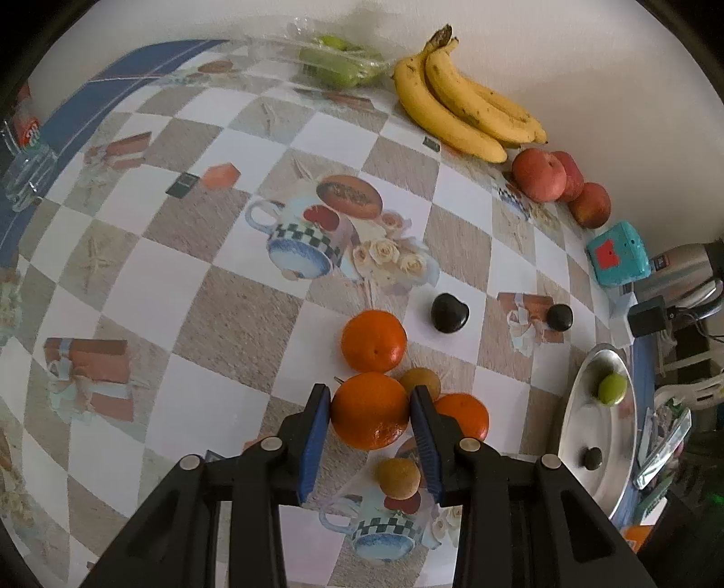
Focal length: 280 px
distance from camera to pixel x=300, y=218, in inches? 7 inches
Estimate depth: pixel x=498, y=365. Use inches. 8 inches
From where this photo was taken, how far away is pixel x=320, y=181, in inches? 8 inches
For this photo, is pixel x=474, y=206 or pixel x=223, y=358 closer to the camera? pixel x=223, y=358
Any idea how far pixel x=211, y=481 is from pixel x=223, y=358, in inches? 4 inches
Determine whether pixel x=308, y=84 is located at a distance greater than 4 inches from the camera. yes
